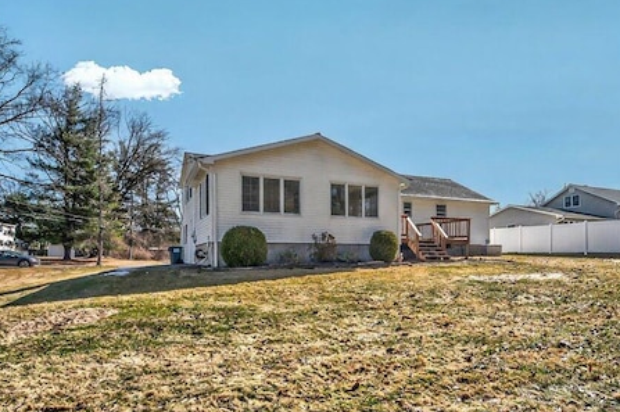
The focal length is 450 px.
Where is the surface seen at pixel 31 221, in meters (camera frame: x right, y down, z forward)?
(-20.10, 1.20, 35.57)

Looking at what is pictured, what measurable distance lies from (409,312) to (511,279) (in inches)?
166

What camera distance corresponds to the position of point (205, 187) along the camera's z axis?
15457mm

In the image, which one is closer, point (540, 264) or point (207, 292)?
point (207, 292)

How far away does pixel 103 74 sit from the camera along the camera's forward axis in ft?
126

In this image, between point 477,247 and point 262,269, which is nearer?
point 262,269

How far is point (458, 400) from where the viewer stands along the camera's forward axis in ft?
12.4

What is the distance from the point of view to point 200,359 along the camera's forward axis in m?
5.18

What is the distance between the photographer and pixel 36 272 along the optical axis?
2388 cm

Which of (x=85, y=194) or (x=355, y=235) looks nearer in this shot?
(x=355, y=235)

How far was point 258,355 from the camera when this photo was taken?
5212 millimetres

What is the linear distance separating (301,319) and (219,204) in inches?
305

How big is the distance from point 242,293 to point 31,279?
44.5 ft

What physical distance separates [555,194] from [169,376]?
37.3 meters

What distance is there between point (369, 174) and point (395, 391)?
12393 millimetres

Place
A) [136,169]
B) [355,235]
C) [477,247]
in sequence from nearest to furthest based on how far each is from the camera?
[355,235]
[477,247]
[136,169]

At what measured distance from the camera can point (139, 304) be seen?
27.5 feet

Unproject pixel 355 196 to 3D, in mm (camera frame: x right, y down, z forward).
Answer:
(1657, -323, 15828)

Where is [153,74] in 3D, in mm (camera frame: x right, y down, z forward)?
(-15813, -13444, 49167)

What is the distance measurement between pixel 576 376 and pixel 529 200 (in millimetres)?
59696

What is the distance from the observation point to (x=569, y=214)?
30189mm

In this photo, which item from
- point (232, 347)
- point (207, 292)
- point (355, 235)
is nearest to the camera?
point (232, 347)

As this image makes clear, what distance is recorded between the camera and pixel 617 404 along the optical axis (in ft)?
11.6
